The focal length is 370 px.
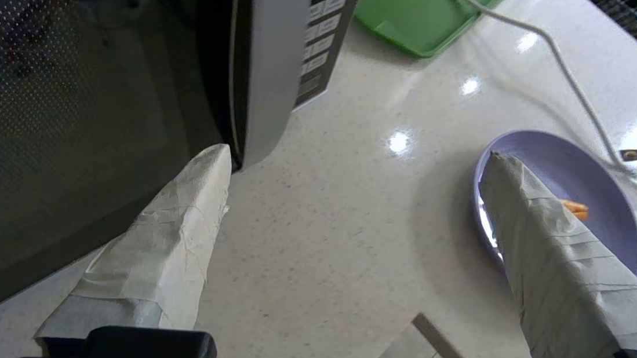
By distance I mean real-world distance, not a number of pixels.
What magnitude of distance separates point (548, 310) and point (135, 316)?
0.089m

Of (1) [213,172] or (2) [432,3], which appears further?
(2) [432,3]

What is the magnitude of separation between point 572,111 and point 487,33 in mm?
144

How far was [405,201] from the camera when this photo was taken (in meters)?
0.364

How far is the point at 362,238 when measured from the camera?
1.113 feet

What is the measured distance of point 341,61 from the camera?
16.09 inches

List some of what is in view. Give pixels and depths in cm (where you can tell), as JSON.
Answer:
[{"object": "green tray", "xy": [430, 6], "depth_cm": 47.1}, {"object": "white cable", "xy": [562, 65]}, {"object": "button panel", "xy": [321, 30], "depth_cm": 26.3}]

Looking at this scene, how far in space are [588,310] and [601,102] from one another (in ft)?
1.729

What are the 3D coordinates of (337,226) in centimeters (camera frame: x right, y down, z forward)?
(1.7, 4.2, 33.7)

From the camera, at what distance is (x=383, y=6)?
17.73 inches

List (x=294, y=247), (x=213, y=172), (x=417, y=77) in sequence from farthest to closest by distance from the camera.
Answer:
(x=417, y=77)
(x=294, y=247)
(x=213, y=172)

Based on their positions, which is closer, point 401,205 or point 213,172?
point 213,172

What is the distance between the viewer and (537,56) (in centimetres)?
48.3

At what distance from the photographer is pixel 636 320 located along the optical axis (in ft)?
0.229

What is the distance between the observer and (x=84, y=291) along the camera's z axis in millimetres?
72

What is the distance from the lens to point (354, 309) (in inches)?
12.37

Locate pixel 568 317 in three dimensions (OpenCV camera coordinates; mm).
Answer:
(54, 30, 79)
